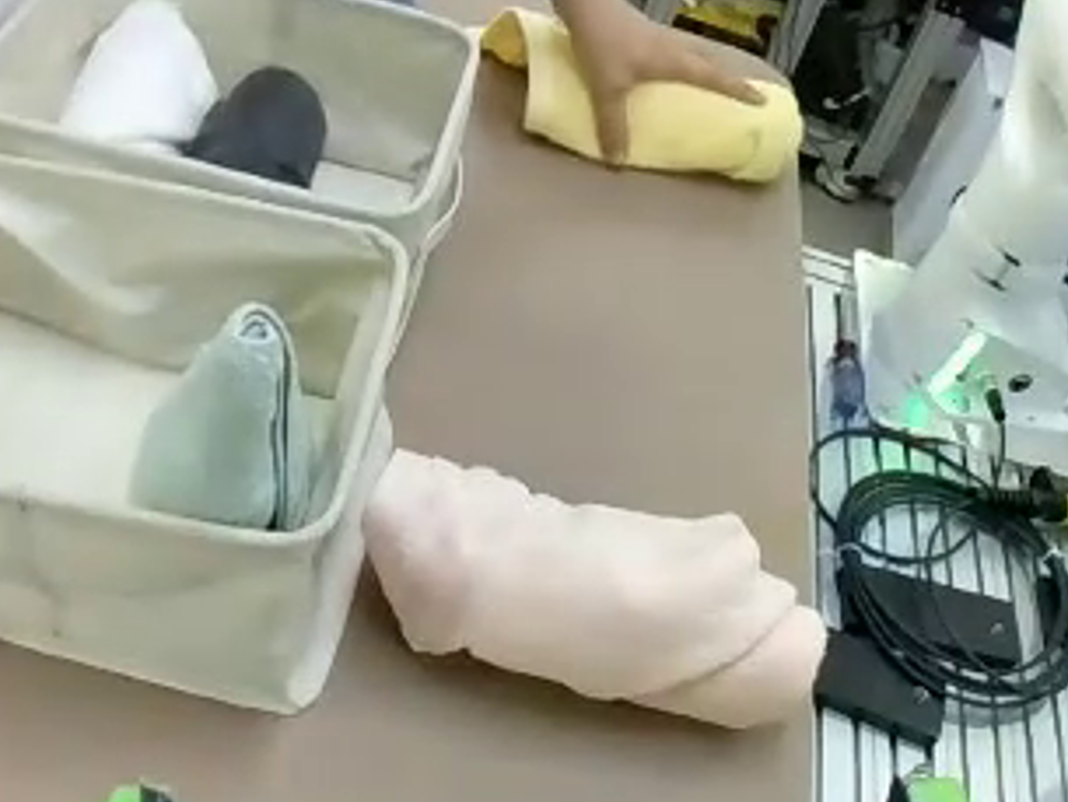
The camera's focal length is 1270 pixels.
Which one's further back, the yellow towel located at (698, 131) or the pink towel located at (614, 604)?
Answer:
The yellow towel.
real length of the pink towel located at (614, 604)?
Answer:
Approximately 23.4 centimeters.
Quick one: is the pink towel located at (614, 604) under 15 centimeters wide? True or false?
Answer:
True.
